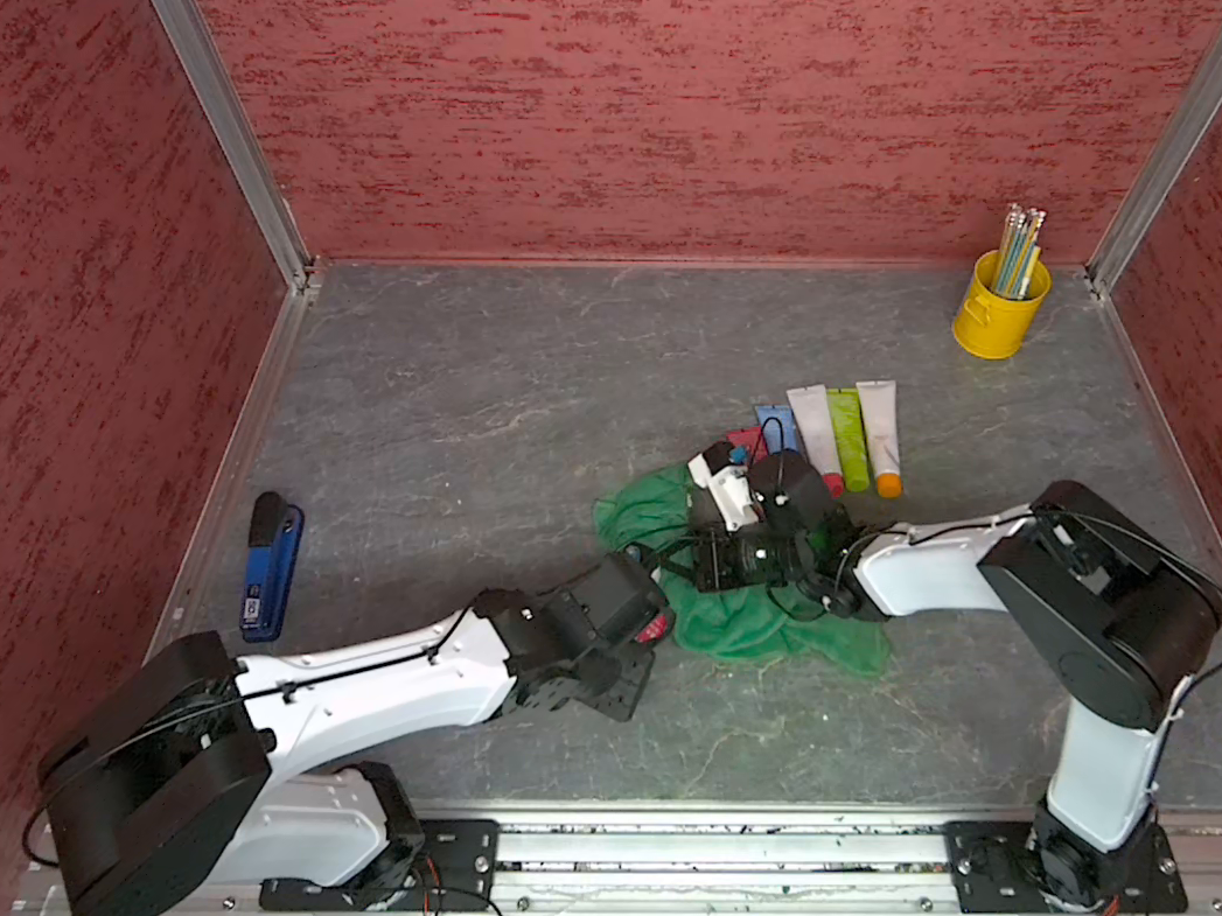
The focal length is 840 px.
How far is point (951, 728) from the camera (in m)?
0.838
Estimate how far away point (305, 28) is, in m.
0.981
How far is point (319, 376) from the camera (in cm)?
110.7
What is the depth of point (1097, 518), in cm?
53.8
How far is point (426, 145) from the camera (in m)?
1.101
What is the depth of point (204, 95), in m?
1.017
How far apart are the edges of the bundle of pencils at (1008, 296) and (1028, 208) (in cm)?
11.2
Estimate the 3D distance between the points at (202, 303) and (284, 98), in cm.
27.4
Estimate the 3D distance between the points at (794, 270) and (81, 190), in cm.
86.8
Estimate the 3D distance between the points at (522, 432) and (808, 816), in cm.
52.7
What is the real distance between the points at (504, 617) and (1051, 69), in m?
0.885
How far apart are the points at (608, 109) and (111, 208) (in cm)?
55.3
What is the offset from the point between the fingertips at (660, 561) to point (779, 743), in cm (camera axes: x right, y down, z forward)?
11.7, 15.6, -8.8
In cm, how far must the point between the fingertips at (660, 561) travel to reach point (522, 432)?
25.5
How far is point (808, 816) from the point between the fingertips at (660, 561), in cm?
27.8
